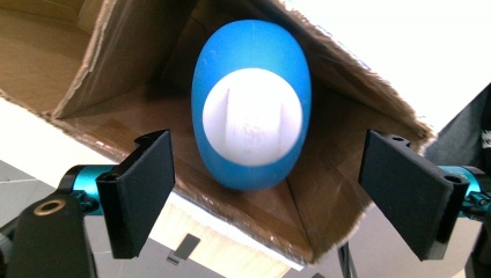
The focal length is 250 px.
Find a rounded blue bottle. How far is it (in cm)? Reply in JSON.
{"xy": [251, 100], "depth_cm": 8.9}
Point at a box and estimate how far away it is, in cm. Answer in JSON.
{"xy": [97, 73], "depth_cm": 11.5}
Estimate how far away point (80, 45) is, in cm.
20.6
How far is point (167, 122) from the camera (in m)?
0.176
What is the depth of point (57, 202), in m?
0.062
